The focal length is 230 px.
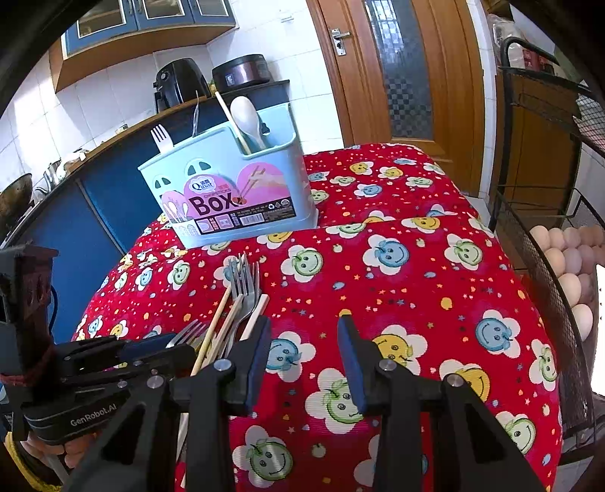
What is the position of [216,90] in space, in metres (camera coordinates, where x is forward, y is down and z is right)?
(0.983, -0.985, -0.492)

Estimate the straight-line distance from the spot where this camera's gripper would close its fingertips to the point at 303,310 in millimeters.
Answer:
46

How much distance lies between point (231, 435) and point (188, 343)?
0.292ft

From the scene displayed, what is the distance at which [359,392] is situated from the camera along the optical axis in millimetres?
72

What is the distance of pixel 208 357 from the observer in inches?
6.23

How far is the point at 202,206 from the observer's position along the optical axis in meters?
0.234

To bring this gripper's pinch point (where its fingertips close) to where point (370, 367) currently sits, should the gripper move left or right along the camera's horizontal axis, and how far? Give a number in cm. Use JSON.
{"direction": "right", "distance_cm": 2.4}

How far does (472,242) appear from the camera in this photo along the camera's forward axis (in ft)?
0.562

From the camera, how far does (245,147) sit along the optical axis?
22.6 cm

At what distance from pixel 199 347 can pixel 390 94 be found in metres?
1.372

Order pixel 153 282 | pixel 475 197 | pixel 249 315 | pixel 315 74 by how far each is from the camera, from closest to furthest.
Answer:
pixel 249 315 → pixel 153 282 → pixel 315 74 → pixel 475 197

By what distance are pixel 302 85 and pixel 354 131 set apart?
427 millimetres

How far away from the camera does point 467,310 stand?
0.127 m

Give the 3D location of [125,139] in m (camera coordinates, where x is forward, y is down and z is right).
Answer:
(0.464, -0.367, -0.529)

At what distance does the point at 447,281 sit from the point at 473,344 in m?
0.055

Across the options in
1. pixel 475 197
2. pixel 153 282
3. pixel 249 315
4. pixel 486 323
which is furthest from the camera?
pixel 475 197

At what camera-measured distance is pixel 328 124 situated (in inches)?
48.51

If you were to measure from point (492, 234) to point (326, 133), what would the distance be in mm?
1354

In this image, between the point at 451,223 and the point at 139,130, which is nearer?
the point at 451,223

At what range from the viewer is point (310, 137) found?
4.399 ft

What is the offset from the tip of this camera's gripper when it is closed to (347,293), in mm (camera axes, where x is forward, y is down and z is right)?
(45, -13, 33)

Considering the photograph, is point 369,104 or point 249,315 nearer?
point 249,315

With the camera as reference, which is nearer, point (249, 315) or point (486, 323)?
point (486, 323)

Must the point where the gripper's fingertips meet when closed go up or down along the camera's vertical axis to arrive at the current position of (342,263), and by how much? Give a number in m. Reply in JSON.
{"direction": "up", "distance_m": 0.036}

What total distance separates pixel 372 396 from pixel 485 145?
1.451m

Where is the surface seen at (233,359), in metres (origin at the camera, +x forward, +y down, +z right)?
(0.083, 0.038, -0.027)

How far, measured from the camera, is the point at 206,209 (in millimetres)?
236
